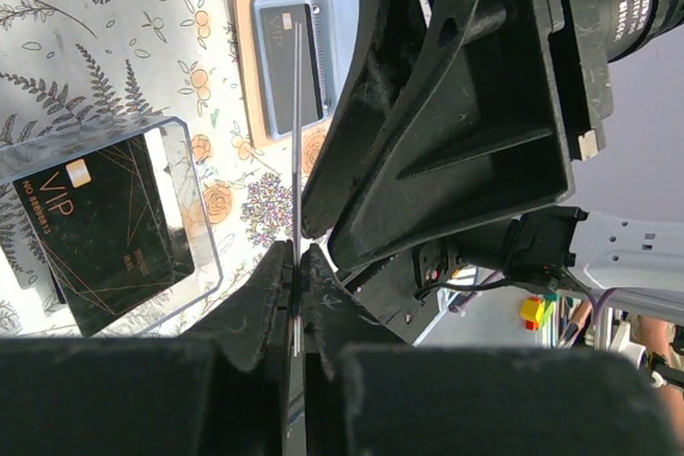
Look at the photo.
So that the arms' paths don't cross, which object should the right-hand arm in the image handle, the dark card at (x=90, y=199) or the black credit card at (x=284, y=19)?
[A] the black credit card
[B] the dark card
[A]
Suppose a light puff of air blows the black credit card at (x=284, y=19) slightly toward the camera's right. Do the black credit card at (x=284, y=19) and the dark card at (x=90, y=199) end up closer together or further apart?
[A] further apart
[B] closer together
[A]
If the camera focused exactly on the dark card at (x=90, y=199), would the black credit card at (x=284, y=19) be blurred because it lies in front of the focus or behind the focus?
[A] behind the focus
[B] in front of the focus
[A]
